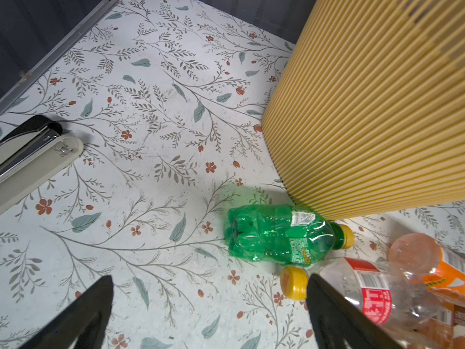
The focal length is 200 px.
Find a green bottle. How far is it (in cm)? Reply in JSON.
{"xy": [285, 234], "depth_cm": 22.9}
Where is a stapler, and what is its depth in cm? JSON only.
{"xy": [33, 153], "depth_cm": 22.7}
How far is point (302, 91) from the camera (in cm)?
21.0
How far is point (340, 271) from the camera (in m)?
0.205
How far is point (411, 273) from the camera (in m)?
0.216
